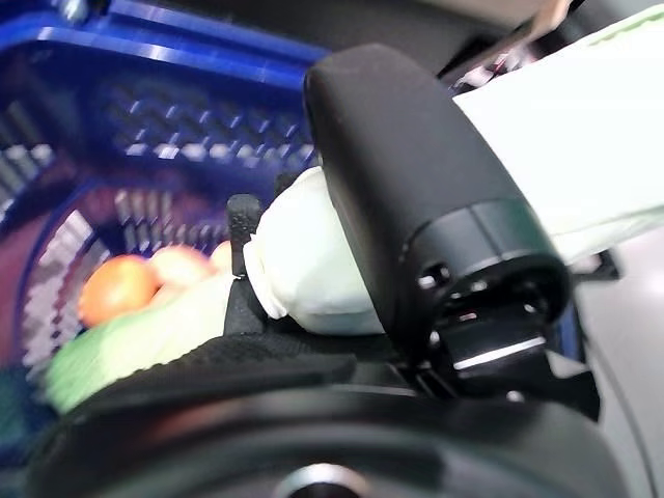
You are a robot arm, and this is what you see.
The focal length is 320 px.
<question>What is the distance between the spot at (254, 62) and the spot at (175, 189), measured point to point in inches?</question>
<answer>About 6.2 inches.</answer>
<question>Roughly how far is the spot at (149, 27) from the spot at (184, 87) in the actual scene in inches?</question>
<answer>About 1.6 inches.</answer>
<question>Could you work out the distance between the spot at (139, 177) and the spot at (172, 40) in inches?</question>
<answer>About 5.4 inches.</answer>
<question>Is the spot at (175, 189) or the spot at (172, 40) the nearer one?</question>
<answer>The spot at (172, 40).</answer>
